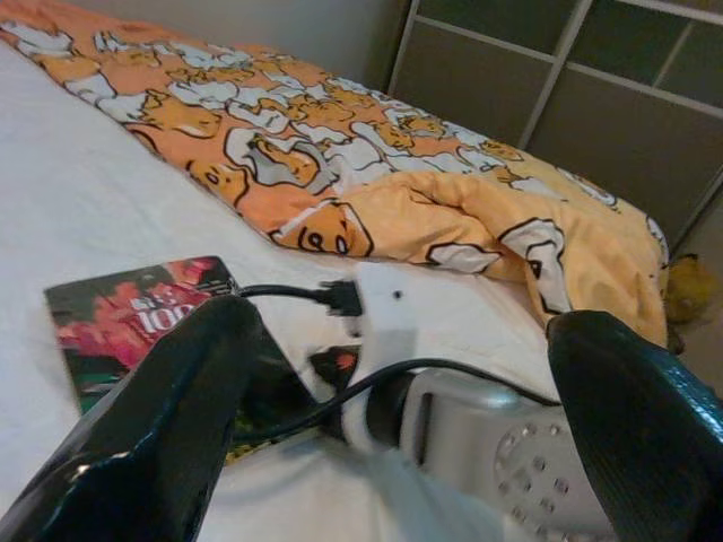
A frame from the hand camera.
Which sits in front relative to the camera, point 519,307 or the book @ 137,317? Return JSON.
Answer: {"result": "book @ 137,317"}
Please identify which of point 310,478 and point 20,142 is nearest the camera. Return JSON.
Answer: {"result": "point 310,478"}
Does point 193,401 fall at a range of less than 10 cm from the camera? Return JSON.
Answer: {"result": true}
